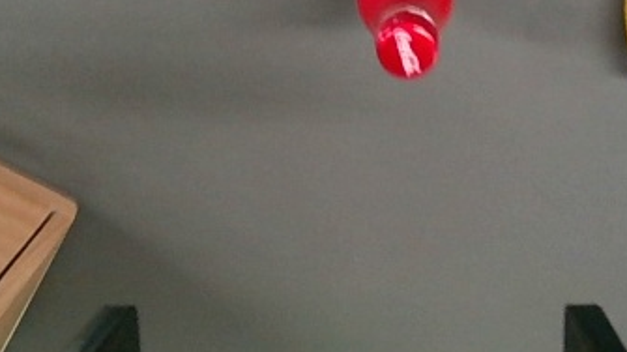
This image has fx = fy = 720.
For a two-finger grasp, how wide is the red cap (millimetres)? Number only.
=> 26
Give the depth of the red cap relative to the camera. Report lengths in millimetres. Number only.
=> 305
